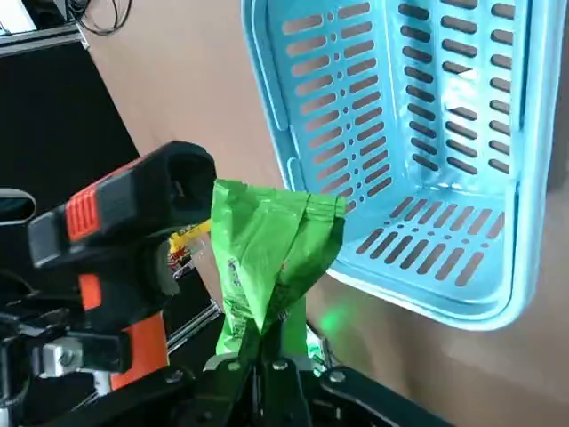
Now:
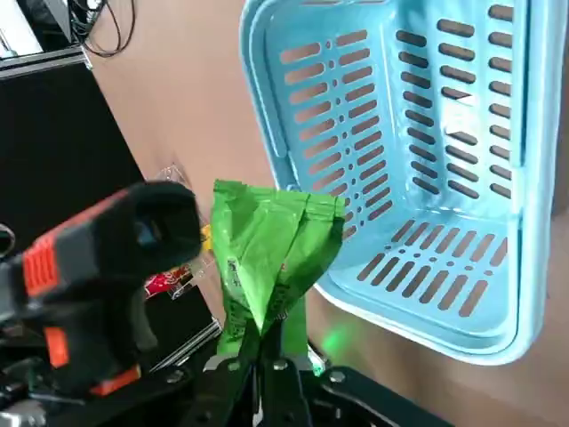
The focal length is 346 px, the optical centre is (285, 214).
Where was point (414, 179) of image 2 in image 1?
[414, 156]
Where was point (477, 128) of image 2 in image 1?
[478, 103]
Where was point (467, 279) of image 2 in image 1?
[463, 252]
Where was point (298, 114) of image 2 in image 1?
[300, 86]
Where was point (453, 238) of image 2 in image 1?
[451, 213]
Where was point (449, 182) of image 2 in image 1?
[448, 159]
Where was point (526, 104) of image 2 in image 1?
[527, 66]
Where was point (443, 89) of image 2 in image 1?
[444, 63]
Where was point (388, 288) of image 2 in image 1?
[386, 261]
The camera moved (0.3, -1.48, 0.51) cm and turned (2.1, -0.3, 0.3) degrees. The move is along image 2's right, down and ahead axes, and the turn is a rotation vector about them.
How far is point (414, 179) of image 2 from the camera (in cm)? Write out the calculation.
In image 1: (414, 156)
Lens distortion: small
Corrected for the turn = (414, 156) rotated by (-2.1, 0.3, -0.3) degrees = (415, 168)
Shift in y = 168 − 179 = -11 px
Pixels from centre = 168 − 214 = -46 px
Depth = (focal length × move down − pixels from centre × move ahead) ÷ shift = (346 × (-1.48) − (-46) × 0.51) ÷ (-11) = (-512.08 − (-23.46)) ÷ (-11) = -488.62 ÷ (-11) = 44.4 cm
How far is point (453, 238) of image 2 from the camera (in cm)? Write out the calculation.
In image 1: (451, 213)
Lens distortion: small
Corrected for the turn = (451, 213) rotated by (-2.1, 0.3, -0.3) degrees = (453, 225)
Shift in y = 225 − 238 = -13 px
Pixels from centre = 225 − 214 = 11 px
Depth = (focal length × move down − pixels from centre × move ahead) ÷ shift = (346 × (-1.48) − 11 × 0.51) ÷ (-13) = (-512.08 − 5.61) ÷ (-13) = -517.69 ÷ (-13) = 39.8 cm
